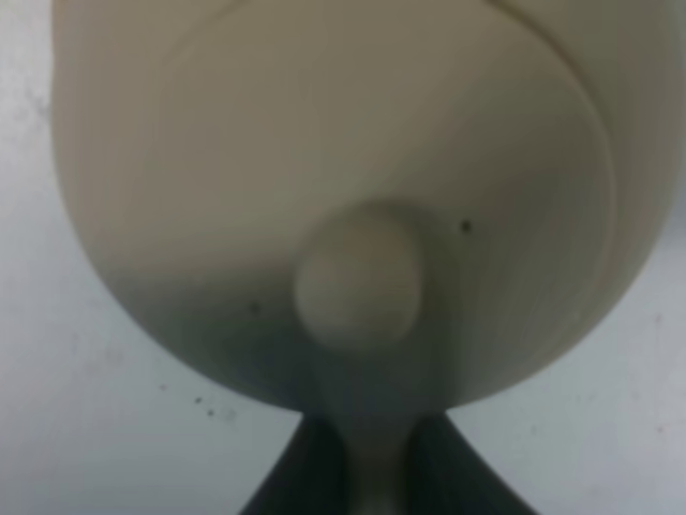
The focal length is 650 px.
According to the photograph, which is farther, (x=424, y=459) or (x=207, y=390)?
(x=207, y=390)

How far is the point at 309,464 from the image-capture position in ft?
0.300

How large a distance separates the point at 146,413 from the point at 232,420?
2.4 cm

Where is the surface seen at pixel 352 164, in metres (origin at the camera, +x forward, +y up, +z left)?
(0.091, 0.013, -0.001)

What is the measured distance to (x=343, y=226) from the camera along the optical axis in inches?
3.66

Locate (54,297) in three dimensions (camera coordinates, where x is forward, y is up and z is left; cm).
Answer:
(16.7, -1.0, 7.4)

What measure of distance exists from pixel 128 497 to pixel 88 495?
0.041 feet

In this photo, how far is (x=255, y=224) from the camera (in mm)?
96

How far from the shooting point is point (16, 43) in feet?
0.442

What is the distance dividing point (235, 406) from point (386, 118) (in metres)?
0.117

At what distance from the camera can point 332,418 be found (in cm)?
10.3

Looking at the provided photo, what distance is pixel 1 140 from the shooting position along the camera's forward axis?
0.146 meters

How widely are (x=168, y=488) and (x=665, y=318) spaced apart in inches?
5.87

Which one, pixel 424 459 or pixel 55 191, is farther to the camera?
pixel 55 191

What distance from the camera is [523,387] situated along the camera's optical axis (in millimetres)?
177

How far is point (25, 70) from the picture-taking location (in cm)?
13.7

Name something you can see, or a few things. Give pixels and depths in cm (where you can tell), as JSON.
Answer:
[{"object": "teapot", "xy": [322, 161], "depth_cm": 9.1}, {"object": "thin loop handle", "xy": [369, 452]}]
